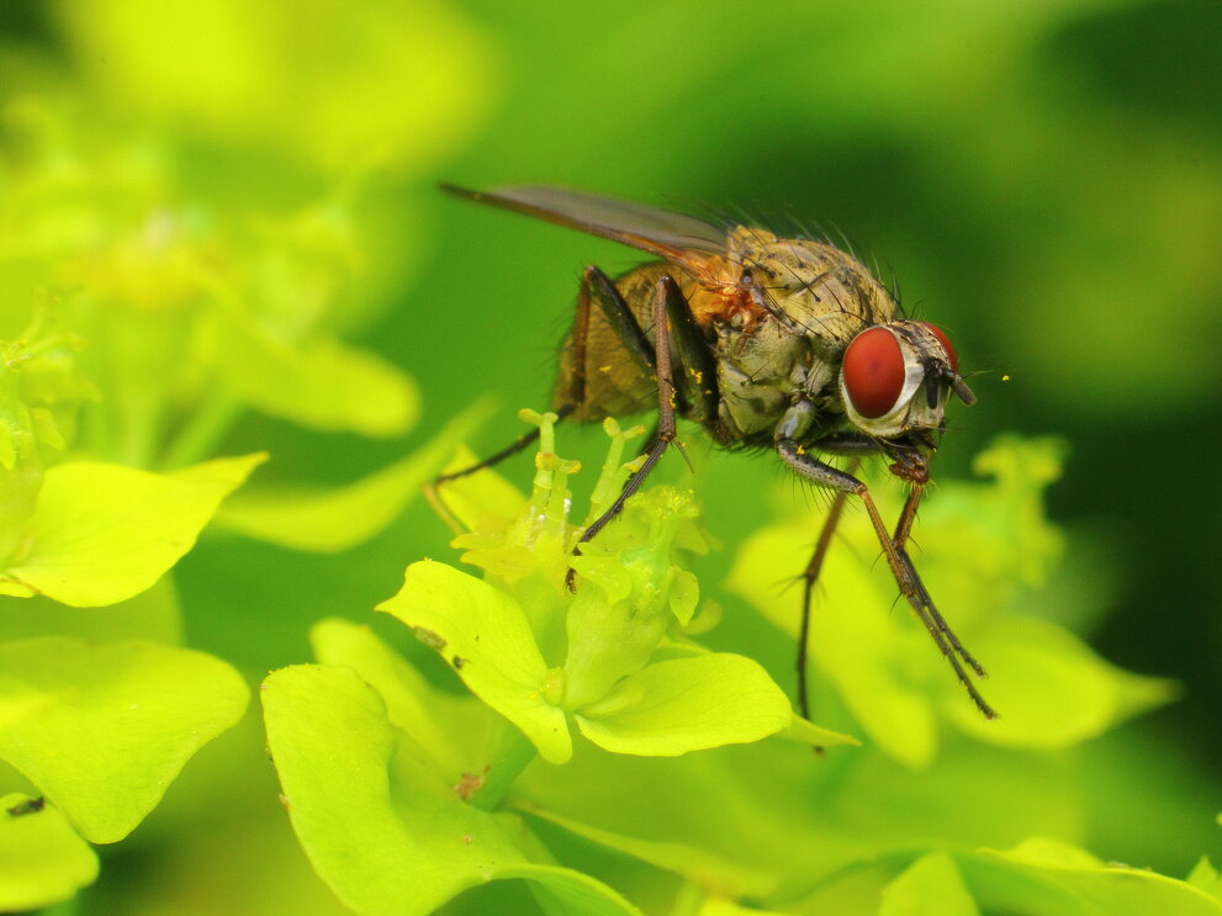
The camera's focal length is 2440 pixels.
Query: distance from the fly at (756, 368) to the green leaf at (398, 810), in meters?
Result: 0.013 m
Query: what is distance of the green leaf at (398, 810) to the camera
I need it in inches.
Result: 1.3 in
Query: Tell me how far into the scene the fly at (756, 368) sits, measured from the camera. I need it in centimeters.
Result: 4.4 cm
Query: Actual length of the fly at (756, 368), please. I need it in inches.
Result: 0.5 in
